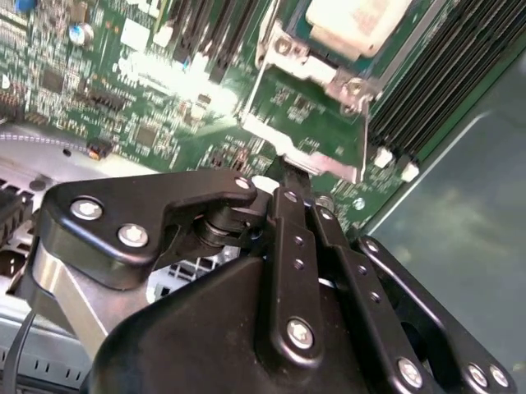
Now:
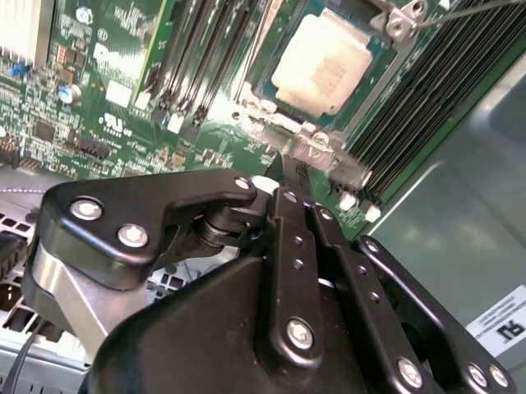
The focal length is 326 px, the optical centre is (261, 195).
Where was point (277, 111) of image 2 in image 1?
[310, 53]
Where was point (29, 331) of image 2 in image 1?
hidden
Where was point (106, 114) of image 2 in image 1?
[120, 60]
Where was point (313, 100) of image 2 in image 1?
[350, 40]
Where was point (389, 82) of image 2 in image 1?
[433, 20]
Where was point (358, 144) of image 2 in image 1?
[396, 92]
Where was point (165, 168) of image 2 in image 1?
[183, 124]
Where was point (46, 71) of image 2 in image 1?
[55, 8]
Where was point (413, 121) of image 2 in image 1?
[458, 65]
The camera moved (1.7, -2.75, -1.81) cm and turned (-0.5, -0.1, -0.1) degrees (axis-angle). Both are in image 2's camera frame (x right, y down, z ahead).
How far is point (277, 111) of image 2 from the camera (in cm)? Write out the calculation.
In image 1: (310, 53)
Lens distortion: small
Corrected for the turn = (310, 53) rotated by (0.5, 0.1, 0.1) degrees = (311, 50)
Disparity in y = 50 − 111 = -61 px
Pixels from centre = 50 − 195 = -145 px
Depth = (focal length × move down − pixels from centre × move ahead) ÷ disparity = (326 × (-2.75) − (-145) × (-1.81)) ÷ (-61) = (-896.5 − 262.45) ÷ (-61) = -1158.95 ÷ (-61) = 19.0 cm
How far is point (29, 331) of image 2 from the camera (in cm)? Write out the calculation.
In image 1: hidden, so can't triangulate
Estimated depth ≈ 19.9 cm
